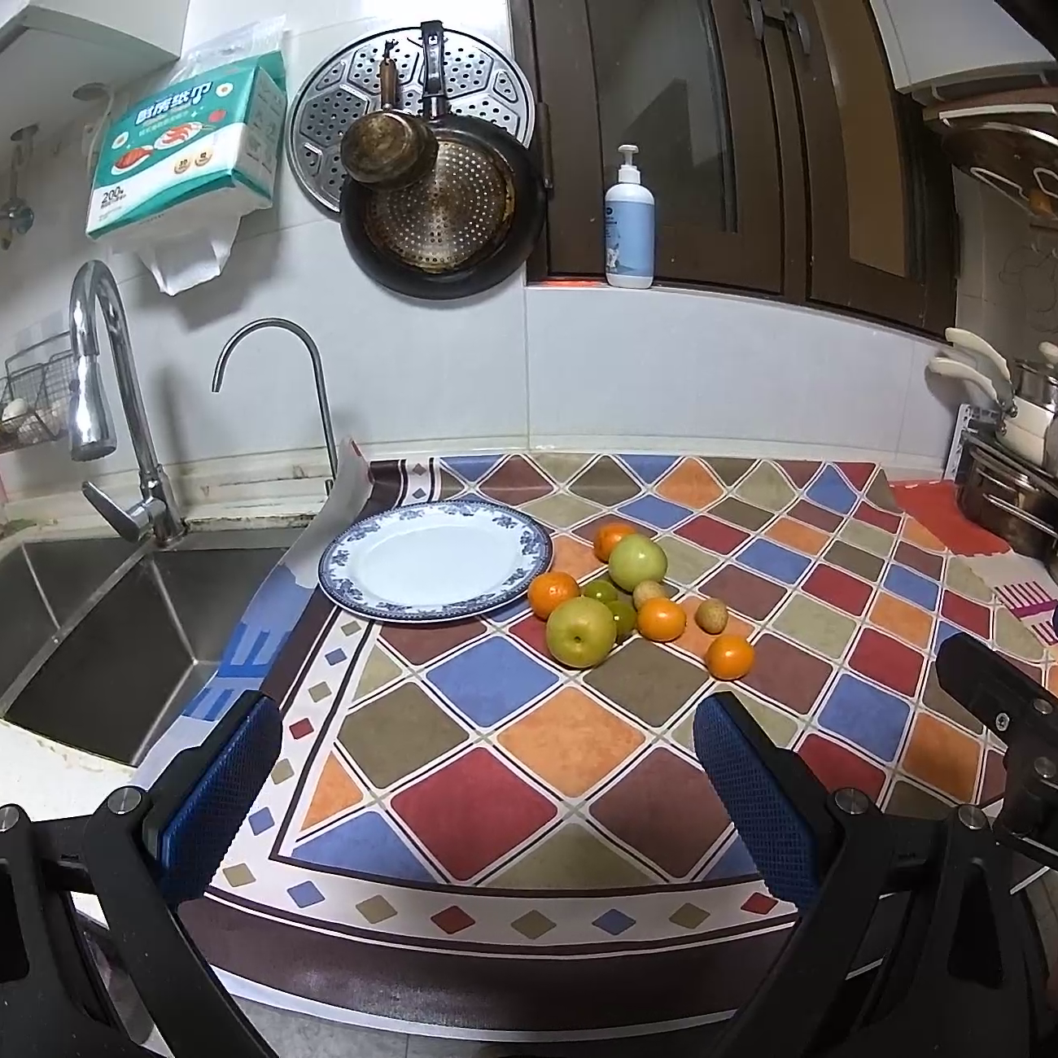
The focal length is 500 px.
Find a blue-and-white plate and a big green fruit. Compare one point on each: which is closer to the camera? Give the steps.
Blue-and-white plate: at (445, 560), depth ≈ 47.7 cm
Big green fruit: at (640, 560), depth ≈ 39.6 cm
Depths: 39.6 < 47.7
Closer: big green fruit
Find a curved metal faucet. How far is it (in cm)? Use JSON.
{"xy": [260, 325], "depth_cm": 41.2}
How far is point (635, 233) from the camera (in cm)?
47.9
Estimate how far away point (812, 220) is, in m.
0.480
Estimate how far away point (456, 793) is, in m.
0.257
